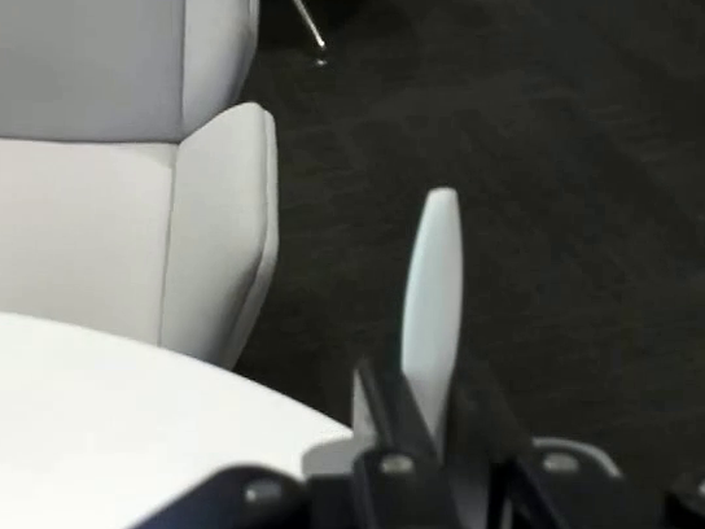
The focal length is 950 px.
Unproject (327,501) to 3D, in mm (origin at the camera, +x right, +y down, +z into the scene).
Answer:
(-4, 32, 128)

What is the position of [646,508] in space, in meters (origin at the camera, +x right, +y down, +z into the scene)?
(0.037, 0.031, 0.125)

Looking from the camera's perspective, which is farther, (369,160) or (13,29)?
(369,160)

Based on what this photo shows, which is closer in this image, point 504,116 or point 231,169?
point 231,169

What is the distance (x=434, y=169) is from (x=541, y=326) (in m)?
0.44

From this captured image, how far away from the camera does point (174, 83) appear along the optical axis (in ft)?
3.58

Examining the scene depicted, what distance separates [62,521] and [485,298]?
1265 millimetres

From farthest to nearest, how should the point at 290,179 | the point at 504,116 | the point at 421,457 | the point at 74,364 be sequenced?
the point at 504,116 → the point at 290,179 → the point at 74,364 → the point at 421,457

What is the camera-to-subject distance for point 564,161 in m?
1.99

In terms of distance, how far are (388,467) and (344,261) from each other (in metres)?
1.52

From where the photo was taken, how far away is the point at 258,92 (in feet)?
6.64

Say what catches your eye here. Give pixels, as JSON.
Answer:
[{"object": "white spoon", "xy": [434, 292]}]

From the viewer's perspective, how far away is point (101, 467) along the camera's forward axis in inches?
17.29

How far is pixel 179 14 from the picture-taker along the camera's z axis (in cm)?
105.6

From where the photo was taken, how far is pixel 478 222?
1785 mm

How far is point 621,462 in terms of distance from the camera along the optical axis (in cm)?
140.4

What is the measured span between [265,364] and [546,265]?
1.903 ft

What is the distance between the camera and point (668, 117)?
7.144ft
